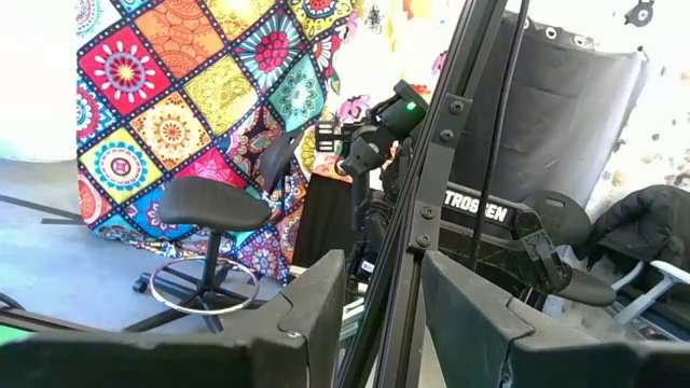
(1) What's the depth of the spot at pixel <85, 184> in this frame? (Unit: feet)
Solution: 6.5
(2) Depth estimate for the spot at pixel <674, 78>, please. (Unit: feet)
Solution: 6.3
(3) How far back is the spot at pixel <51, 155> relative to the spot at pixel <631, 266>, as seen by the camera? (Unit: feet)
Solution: 2.6
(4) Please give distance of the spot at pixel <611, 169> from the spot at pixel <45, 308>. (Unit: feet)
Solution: 10.0
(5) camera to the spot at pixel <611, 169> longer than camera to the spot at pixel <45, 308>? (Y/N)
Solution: Y.
